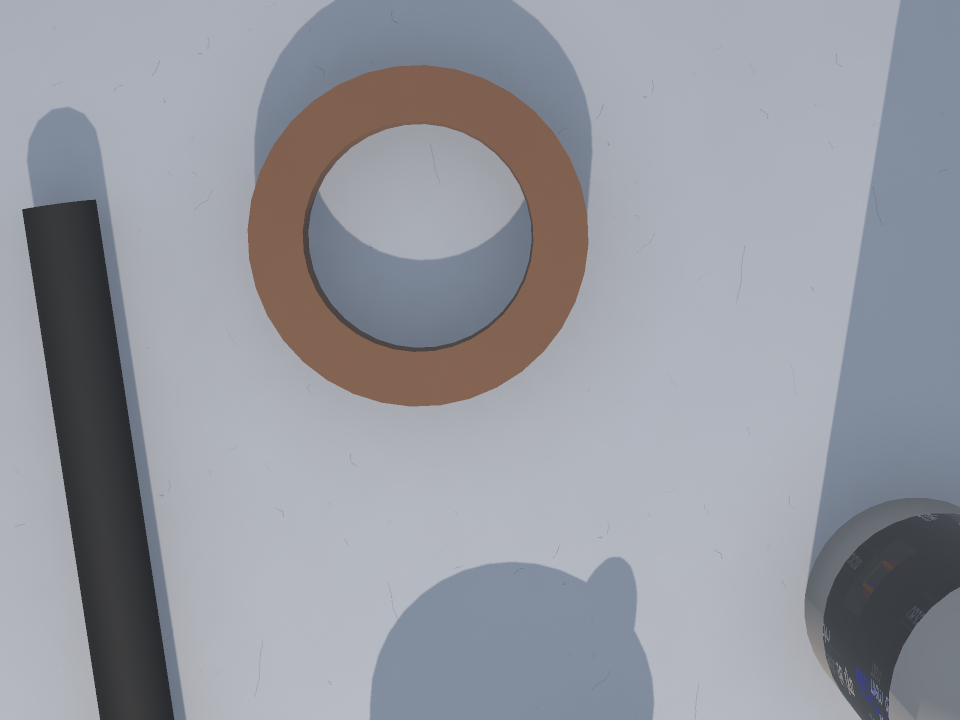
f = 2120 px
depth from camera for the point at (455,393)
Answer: About 70.2 cm.
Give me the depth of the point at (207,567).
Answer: About 73.0 cm.
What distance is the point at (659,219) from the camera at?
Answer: About 72.3 cm.
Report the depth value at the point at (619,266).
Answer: About 72.4 cm.
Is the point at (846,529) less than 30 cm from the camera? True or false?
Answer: False.
